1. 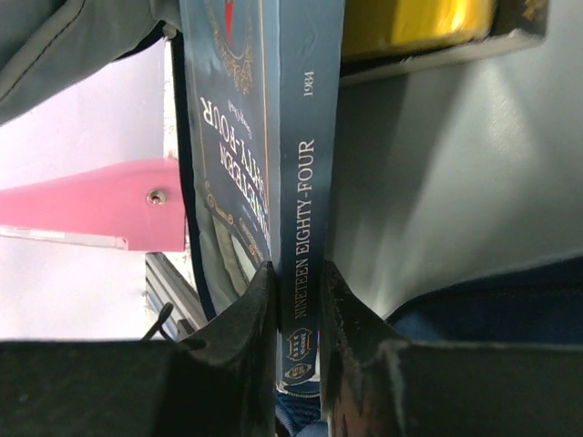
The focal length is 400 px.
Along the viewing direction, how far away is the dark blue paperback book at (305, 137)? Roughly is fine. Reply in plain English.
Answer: From the viewpoint of this photo, the dark blue paperback book at (305, 137) is 101 millimeters away.
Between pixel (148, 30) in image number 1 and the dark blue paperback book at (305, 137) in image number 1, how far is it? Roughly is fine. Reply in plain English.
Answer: The dark blue paperback book at (305, 137) in image number 1 and pixel (148, 30) in image number 1 sit about 215 millimeters from each other.
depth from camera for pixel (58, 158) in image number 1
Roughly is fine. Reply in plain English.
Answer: The distance between the lens and pixel (58, 158) in image number 1 is 572 millimeters.
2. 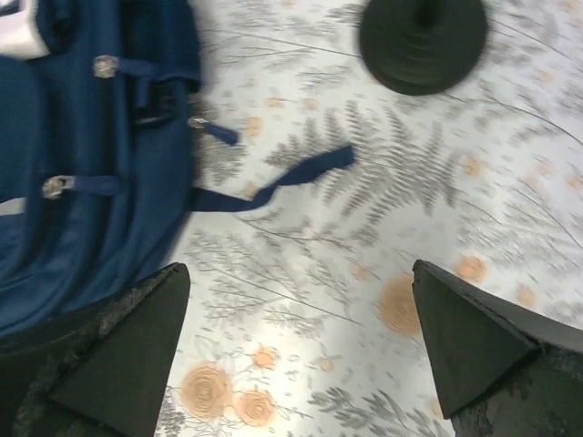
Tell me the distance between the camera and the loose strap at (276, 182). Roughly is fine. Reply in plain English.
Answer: Relative to the camera, the loose strap at (276, 182) sits at a depth of 328 millimeters.
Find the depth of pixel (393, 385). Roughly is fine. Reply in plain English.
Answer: Looking through the camera, pixel (393, 385) is about 293 millimeters away.
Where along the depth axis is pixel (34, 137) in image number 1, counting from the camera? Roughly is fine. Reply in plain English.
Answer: From where the picture was taken, pixel (34, 137) in image number 1 is about 550 millimeters away.
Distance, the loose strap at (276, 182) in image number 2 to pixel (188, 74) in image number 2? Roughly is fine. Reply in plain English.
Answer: The distance separating the loose strap at (276, 182) in image number 2 and pixel (188, 74) in image number 2 is roughly 107 millimeters.
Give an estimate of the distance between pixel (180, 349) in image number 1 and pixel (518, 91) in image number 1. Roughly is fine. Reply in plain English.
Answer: The 3D distance between pixel (180, 349) in image number 1 and pixel (518, 91) in image number 1 comes to 123 millimeters.
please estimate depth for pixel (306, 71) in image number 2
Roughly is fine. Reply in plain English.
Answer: Along the camera's viewing axis, pixel (306, 71) in image number 2 is 340 millimeters out.
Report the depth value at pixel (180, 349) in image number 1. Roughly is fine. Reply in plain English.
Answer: Relative to the camera, pixel (180, 349) in image number 1 sits at a depth of 37 millimeters.
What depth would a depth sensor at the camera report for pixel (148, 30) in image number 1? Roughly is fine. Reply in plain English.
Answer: The camera's distance to pixel (148, 30) in image number 1 comes out to 262 millimeters.
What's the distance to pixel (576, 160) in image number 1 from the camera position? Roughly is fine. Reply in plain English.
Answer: The camera is separated from pixel (576, 160) in image number 1 by 105 millimeters.
